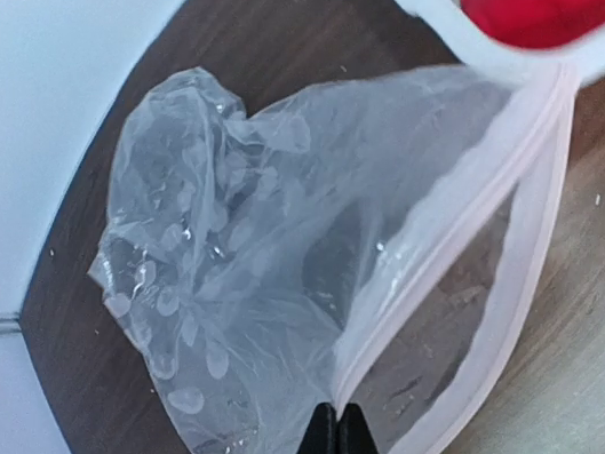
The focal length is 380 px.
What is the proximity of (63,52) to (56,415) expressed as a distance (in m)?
0.500

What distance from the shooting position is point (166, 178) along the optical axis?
0.314 meters

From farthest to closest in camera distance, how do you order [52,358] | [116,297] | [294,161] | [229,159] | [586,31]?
[52,358] > [116,297] > [229,159] > [294,161] > [586,31]

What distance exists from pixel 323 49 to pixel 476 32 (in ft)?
0.568

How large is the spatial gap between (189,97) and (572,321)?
1.086 ft

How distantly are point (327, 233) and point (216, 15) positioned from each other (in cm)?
25.6

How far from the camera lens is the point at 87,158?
433 mm

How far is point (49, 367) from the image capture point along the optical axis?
0.463m

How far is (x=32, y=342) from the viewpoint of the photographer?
50.1 centimetres

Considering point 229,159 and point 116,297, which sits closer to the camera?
point 229,159

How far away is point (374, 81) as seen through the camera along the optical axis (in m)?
0.247

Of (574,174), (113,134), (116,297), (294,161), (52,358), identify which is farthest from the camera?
(52,358)

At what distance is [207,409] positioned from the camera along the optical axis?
0.274 m

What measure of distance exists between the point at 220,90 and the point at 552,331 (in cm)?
31.0

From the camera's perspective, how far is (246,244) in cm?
27.3

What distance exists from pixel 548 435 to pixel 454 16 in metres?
0.231

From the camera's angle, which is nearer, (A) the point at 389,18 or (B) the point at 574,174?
(B) the point at 574,174

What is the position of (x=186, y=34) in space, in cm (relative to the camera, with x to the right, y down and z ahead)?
(-12.4, -19.9, 35.8)

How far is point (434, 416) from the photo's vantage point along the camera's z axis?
208 mm

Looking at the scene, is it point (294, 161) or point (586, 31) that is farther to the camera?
point (294, 161)

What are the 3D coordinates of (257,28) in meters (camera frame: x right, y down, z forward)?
(-0.042, -0.175, 0.309)

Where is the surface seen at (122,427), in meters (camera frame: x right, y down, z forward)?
(-0.206, 0.224, 0.364)

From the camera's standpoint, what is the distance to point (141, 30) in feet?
1.287
